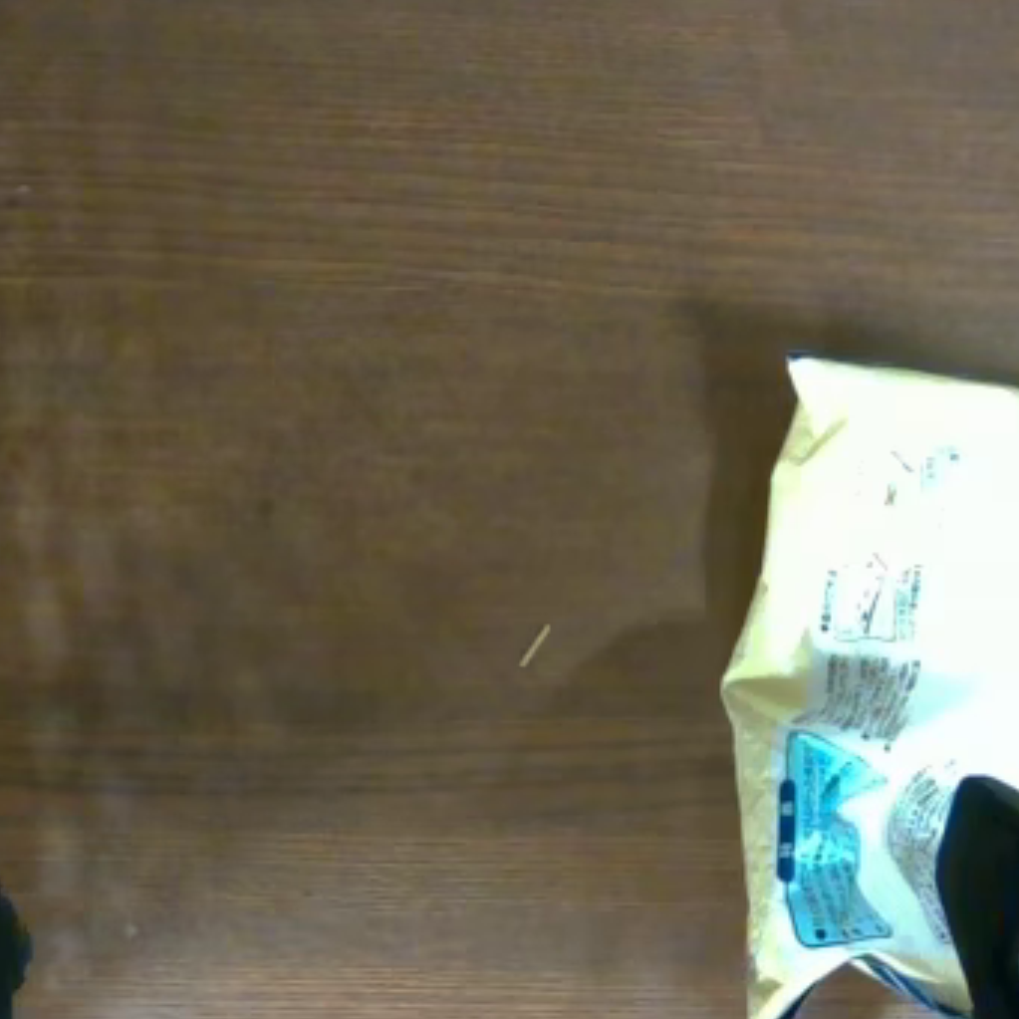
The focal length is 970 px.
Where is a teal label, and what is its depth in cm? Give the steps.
Location: (829, 775)
Edge pixels: (827, 744), (835, 944)
Size in the image = sqrt((835 - 827)**2 + (944 - 744)**2) = 200 px
Physical size ~ 5.4 cm
Depth = focal length * physical size / size in the image = 970 * 5.4 / 200 = 26.2 cm
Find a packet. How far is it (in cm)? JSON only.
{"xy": [960, 488], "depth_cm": 29.2}
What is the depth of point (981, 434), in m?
0.289
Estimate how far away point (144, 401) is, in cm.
31.6
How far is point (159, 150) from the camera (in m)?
0.317
